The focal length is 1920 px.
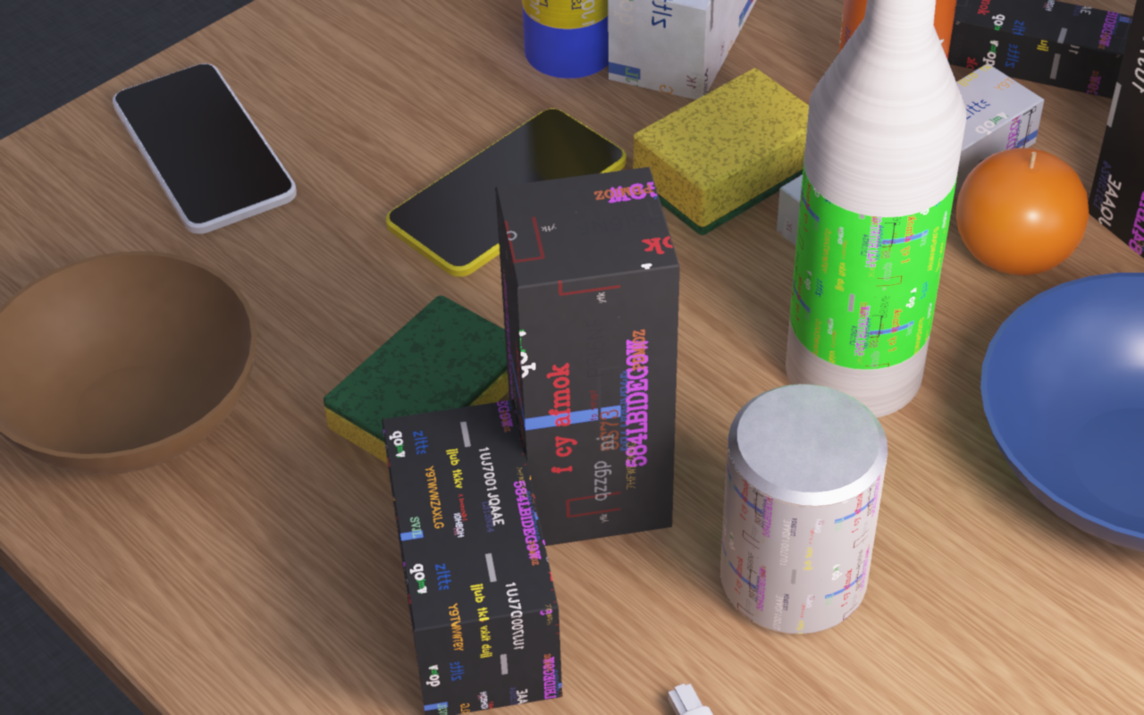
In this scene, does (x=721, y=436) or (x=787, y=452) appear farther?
(x=721, y=436)

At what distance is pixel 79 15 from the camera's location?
8.792 ft

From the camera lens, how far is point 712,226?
1146 mm

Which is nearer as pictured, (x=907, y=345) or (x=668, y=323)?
(x=668, y=323)

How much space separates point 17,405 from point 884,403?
0.468m

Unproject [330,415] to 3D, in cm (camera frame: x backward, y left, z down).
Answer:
(-103.6, 13.0, 3.1)

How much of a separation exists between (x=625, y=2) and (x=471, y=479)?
1.303 feet

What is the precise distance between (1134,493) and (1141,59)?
0.241 metres

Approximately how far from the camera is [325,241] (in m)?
1.150

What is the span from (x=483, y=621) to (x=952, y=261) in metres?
0.407

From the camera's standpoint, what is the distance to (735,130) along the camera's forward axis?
3.779 ft

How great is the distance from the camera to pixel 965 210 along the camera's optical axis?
3.587ft

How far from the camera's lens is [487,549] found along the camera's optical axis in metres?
0.898

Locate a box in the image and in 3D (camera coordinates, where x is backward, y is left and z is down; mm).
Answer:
[592,349], at (-888, -9, -4)

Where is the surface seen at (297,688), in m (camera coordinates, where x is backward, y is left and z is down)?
(-0.936, 0.134, 0.161)

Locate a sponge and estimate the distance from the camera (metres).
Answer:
(421,374), 1.042 metres

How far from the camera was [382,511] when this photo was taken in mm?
1009

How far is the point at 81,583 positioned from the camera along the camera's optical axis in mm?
982

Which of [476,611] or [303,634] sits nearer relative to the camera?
[476,611]
